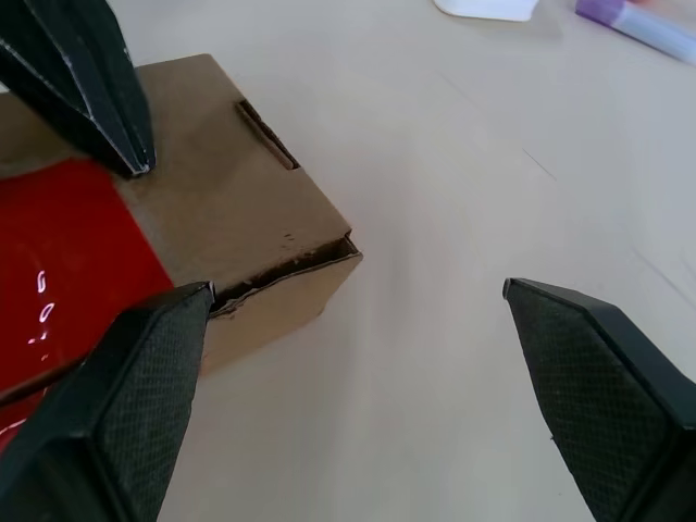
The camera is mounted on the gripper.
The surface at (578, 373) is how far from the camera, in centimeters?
It's roughly 7.3 centimeters from the lens.
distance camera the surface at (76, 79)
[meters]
Depth: 0.096 meters.
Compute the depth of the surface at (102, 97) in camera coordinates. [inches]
About 4.0 inches.
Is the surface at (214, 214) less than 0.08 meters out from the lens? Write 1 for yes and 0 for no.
0
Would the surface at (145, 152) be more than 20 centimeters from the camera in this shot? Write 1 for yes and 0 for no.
0
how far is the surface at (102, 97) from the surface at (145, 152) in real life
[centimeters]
That's roughly 1.7 centimeters.
